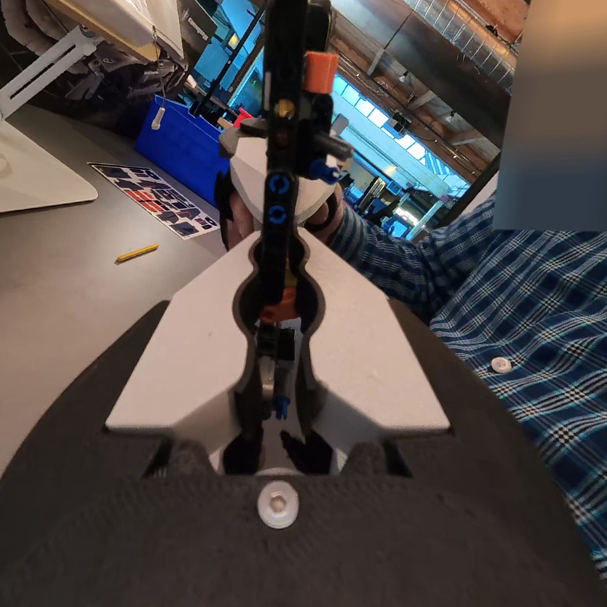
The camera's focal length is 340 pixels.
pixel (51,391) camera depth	17.7 cm
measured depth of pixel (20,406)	16.2 cm
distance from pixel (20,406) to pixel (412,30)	482.9 cm
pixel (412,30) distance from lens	359.8 cm
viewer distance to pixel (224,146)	19.4 cm
